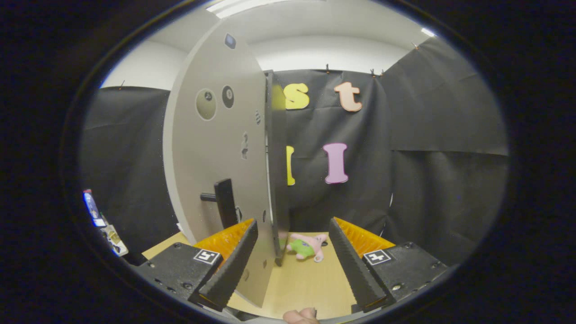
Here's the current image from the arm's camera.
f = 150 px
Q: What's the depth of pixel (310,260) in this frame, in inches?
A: around 24.0 inches
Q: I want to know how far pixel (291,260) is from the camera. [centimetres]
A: around 61.5 centimetres
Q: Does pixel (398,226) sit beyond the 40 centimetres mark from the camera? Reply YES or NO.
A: YES
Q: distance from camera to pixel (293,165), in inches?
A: around 40.2 inches
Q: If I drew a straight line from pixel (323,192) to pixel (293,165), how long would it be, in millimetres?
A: around 308 millimetres
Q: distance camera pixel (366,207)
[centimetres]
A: around 98.9 centimetres
